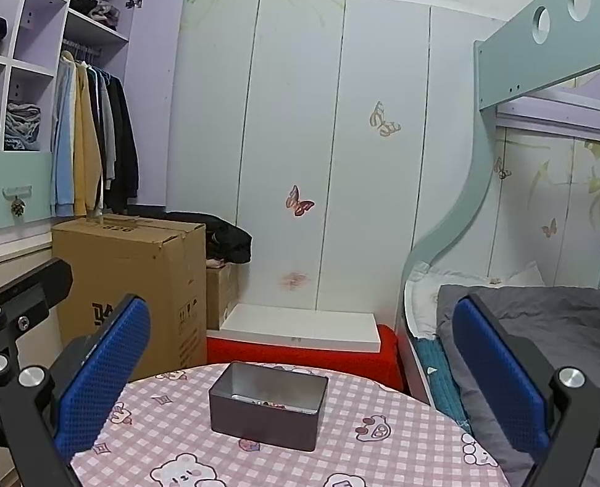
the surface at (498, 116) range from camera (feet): 4.8
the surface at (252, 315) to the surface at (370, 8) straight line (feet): 4.8
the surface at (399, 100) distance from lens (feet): 5.0
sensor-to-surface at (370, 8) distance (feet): 4.7
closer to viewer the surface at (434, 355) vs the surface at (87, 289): surface at (87, 289)
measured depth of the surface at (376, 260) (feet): 5.5
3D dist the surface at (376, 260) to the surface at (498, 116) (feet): 2.8
